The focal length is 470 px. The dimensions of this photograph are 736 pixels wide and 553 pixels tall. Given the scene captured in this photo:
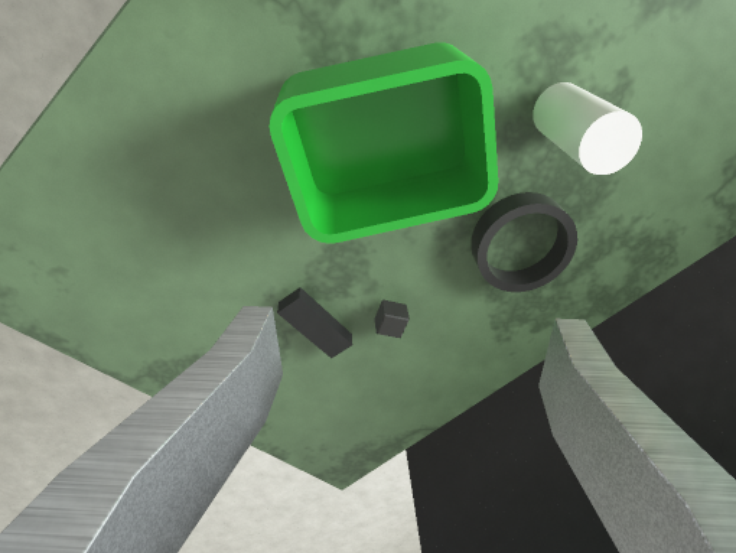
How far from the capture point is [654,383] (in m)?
0.599

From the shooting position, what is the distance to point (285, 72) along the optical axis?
0.343 m

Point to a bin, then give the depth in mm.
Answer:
(387, 142), 372 mm

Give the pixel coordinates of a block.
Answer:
[391,319]

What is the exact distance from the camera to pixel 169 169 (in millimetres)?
378

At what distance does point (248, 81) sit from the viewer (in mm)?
345

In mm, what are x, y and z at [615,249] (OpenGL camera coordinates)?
(248, 27, -449)

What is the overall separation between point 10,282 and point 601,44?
0.525 m

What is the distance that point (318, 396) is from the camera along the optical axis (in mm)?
536

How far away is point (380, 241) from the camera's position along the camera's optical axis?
427mm

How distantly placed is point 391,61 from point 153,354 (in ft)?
1.191

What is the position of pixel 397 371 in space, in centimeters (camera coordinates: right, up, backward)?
(3.4, -10.7, -52.3)

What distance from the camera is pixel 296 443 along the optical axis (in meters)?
0.580

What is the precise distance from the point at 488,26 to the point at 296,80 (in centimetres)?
14.4

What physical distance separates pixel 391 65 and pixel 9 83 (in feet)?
3.602

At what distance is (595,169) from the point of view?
307 mm

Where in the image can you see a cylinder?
(588,127)
